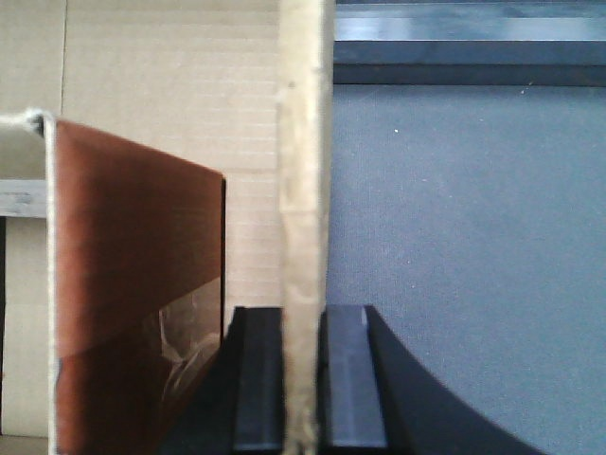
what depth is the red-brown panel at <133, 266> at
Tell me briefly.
Depth: 13.0 cm.

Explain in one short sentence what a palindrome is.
A palindrome is a word or phrase that reads the same forwards and backwards.

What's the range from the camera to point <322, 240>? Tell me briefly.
The depth is 9.2 cm.

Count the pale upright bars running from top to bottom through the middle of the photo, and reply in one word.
One

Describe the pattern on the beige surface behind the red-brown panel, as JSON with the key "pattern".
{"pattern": "fine horizontal lines"}

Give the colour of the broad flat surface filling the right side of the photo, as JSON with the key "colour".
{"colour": "blue-grey"}

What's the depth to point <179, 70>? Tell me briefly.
It's roughly 28.0 cm from the lens.

